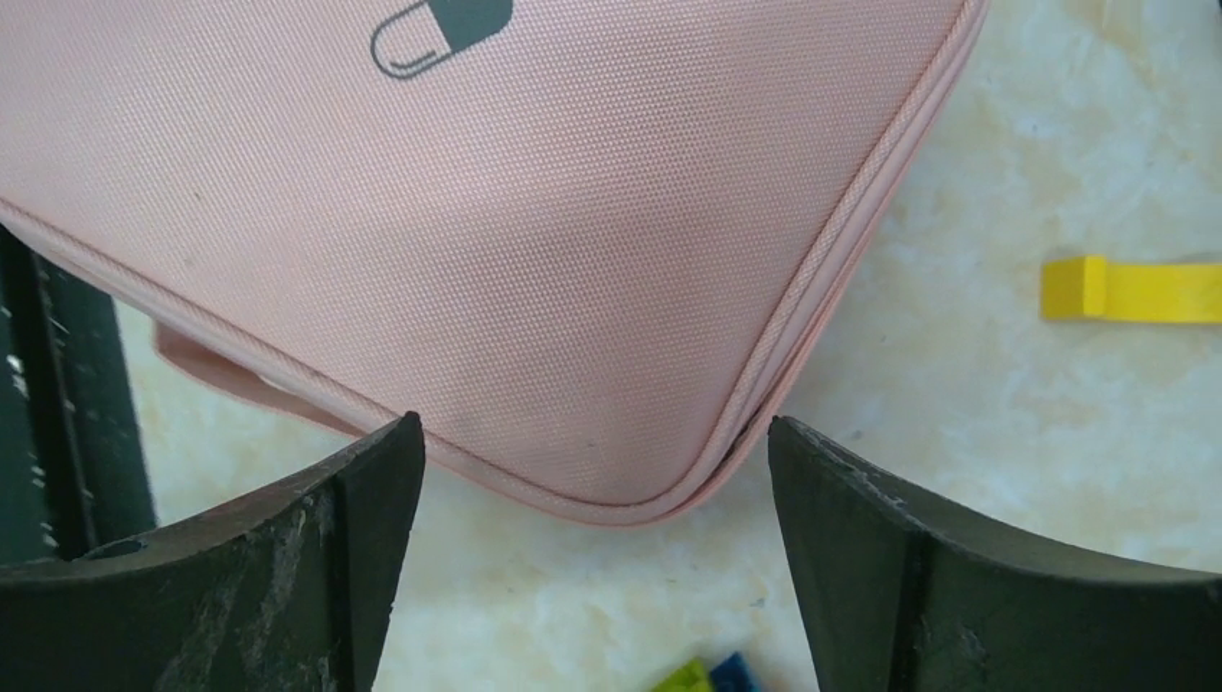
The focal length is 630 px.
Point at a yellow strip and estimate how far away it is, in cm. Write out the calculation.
Location: (1160, 294)
Endpoints: (1130, 322), (1132, 266)
Span in pixels = √((1132 − 1130)² + (322 − 266)²) = 56 px
Real span ≈ 2.4 cm
Depth = focal length × real span / span in pixels = 630 × 2.4 / 56 = 27.0 cm
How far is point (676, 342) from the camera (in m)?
0.17
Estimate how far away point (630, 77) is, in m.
0.17
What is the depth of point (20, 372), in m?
0.26
